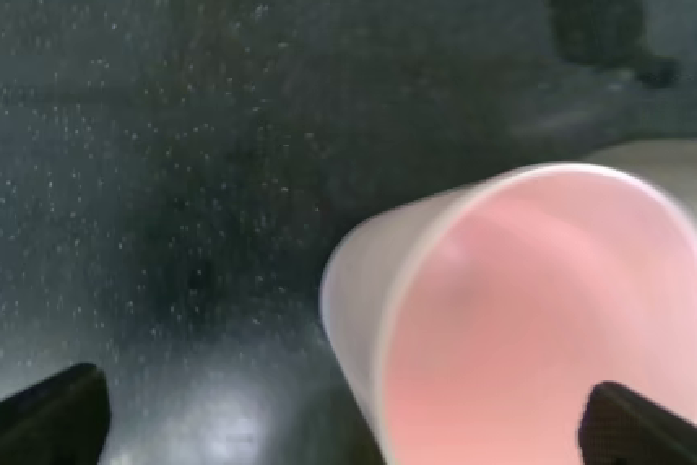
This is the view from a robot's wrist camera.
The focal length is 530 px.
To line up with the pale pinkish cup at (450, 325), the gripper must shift right.
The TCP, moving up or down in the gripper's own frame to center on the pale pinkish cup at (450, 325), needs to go 3.2 cm down.
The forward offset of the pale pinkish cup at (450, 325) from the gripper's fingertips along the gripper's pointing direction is 8.3 cm.
